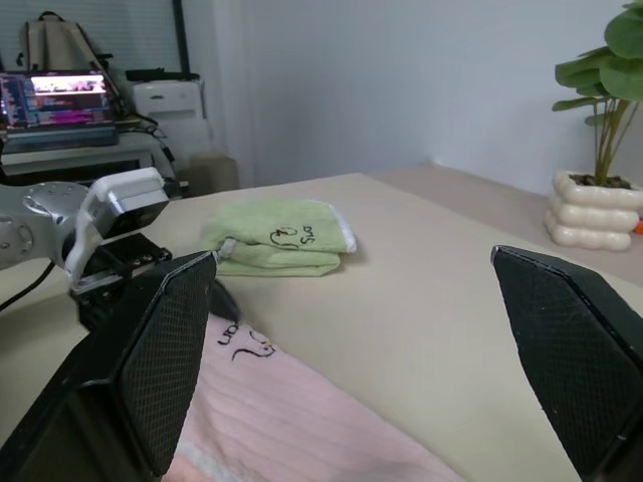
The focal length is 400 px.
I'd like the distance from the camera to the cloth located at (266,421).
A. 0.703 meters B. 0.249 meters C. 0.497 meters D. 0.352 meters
B.
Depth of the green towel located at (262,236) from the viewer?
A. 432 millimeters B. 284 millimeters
A.
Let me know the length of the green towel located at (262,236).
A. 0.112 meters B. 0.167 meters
B.
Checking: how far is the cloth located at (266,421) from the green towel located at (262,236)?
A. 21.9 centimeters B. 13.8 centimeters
A.
